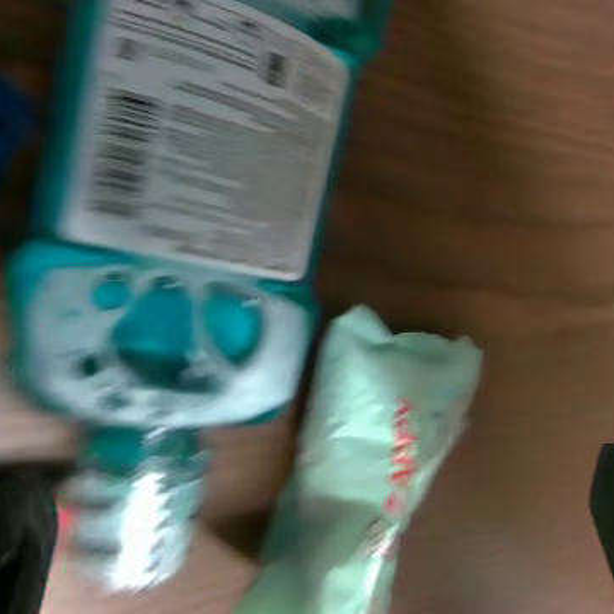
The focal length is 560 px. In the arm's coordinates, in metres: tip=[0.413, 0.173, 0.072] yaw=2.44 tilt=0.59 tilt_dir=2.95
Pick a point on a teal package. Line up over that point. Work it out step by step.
Teal package: pixel (161, 333)
Spot straight below the gripper: (212, 424)
Offset right in the image ≈ -0.013 m
Offset up in the image ≈ 0.024 m
Image right, in the arm's axes = (cos(yaw), sin(yaw)) = (cos(2.44), sin(2.44)) = (-0.764, 0.645)
Image up, in the arm's axes = (-sin(yaw), cos(yaw)) = (-0.645, -0.764)
Move = offset right · image right + offset up · image up = -0.013 · (-0.764, 0.645) + 0.024 · (-0.645, -0.764) = (-0.006, -0.027) m
Target = tip + move = (0.413, 0.173) + (-0.006, -0.027) = (0.407, 0.146) m
Distance to move = √((-0.006)² + (-0.027)²) = 0.028 m
Lined up before moving (within 0.02 m)? 0.028 ≥ 0.02, so no
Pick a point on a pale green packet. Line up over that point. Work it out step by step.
Pale green packet: pixel (381, 451)
Spot straight below the gripper: (212, 424)
Offset right in the image ≈ 0.048 m
Offset up in the image ≈ -0.015 m
Image right, in the arm's axes = (cos(yaw), sin(yaw)) = (cos(2.44), sin(2.44)) = (-0.764, 0.645)
Image up, in the arm's axes = (-sin(yaw), cos(yaw)) = (-0.645, -0.764)
Move = offset right · image right + offset up · image up = 0.048 · (-0.764, 0.645) + (-0.015) · (-0.645, -0.764) = (-0.027, 0.042) m
Target = tip + move = (0.413, 0.173) + (-0.027, 0.042) = (0.386, 0.215) m
Distance to move = √((-0.027)² + 0.042²) = 0.050 m
Lined up before moving (within 0.02 m)? 0.050 ≥ 0.02, so no
